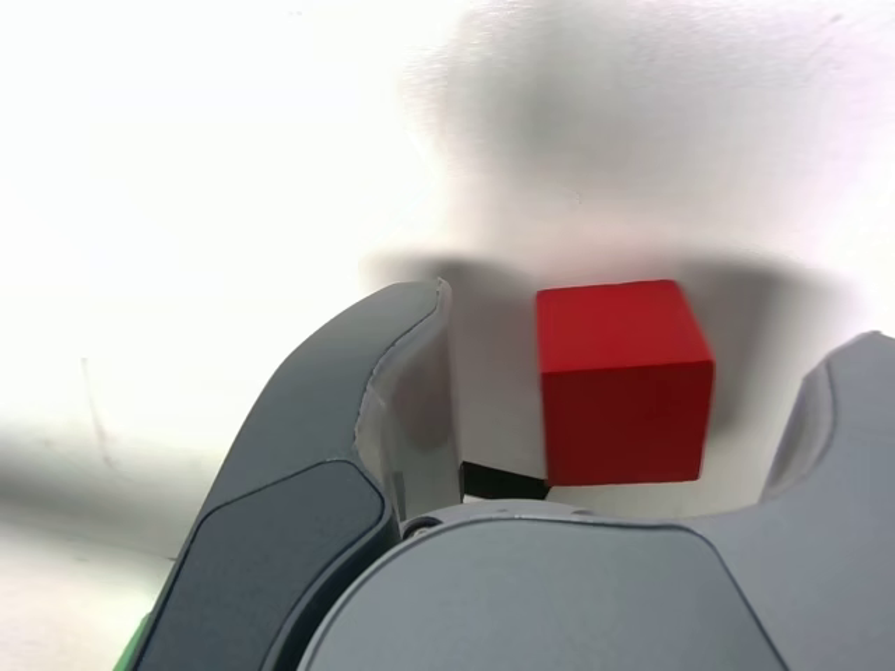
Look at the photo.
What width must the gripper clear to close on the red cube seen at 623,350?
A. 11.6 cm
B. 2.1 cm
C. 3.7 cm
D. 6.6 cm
C
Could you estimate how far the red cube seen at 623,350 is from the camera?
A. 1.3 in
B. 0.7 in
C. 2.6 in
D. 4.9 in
D
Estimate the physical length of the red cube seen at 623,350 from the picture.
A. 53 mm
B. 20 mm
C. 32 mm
A
